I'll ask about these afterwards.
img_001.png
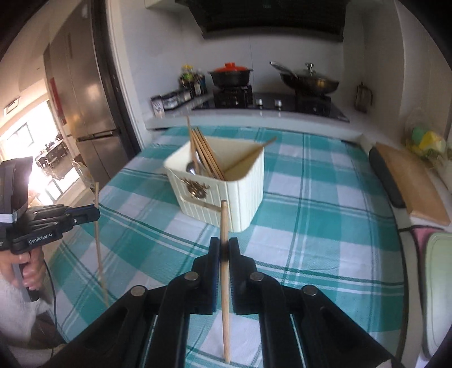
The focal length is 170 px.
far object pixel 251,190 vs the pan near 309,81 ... The pan near 309,81
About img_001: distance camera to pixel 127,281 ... 26.6 cm
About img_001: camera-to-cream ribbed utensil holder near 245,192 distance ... 26.9 cm
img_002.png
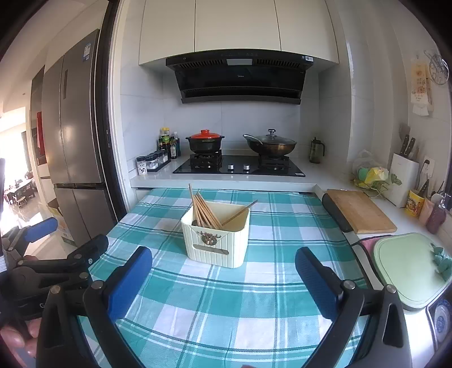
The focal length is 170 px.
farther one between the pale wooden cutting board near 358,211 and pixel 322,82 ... Pixel 322,82
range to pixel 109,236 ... 53.9 cm
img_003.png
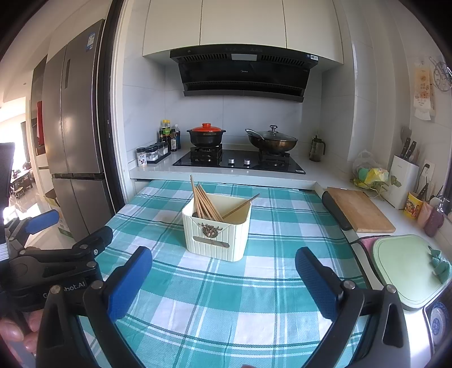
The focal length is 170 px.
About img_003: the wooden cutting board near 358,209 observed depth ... 51.1 cm
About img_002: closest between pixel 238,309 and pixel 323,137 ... Pixel 238,309
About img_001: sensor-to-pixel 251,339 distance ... 18.4 cm
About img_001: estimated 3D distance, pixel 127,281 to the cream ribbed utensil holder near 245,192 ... 27.5 cm
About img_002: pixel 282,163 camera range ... 100.4 cm
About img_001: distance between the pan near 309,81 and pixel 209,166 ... 64.3 cm
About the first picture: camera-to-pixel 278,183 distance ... 41.4 cm
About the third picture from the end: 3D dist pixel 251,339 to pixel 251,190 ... 23.7 cm
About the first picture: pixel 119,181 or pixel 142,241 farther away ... Pixel 119,181
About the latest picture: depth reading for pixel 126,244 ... 46.6 cm
